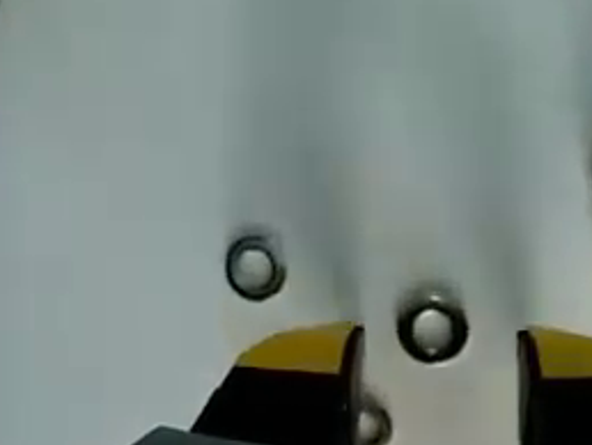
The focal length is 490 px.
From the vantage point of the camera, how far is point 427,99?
0.135m

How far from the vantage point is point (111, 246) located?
0.161m

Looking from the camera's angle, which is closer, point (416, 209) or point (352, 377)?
point (352, 377)

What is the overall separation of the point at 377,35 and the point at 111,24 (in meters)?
0.106

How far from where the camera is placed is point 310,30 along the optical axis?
5.79 inches

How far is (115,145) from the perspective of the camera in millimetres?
164

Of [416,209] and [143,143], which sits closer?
[416,209]

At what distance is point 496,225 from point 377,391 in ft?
0.192

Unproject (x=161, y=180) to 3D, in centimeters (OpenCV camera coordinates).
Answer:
(-4.5, -1.2, 15.7)

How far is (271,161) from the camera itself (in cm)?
14.7

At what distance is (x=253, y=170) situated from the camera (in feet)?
0.487

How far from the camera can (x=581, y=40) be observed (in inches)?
4.83

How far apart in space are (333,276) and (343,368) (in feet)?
0.170

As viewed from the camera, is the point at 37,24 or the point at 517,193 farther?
the point at 37,24

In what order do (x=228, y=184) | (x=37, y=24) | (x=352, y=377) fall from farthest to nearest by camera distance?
(x=37, y=24) → (x=228, y=184) → (x=352, y=377)

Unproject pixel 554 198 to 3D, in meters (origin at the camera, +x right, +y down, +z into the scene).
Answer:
(0.072, -0.005, 0.123)

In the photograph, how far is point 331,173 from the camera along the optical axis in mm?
142

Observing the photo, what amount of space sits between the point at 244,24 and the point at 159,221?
7.1 centimetres

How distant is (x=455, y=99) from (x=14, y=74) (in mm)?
184

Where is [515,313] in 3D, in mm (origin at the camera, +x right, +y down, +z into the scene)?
(59, 27, 124)

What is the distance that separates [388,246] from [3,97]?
17.7 centimetres

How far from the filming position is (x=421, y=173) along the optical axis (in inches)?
5.29

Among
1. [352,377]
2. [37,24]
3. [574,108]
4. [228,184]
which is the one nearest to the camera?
[352,377]
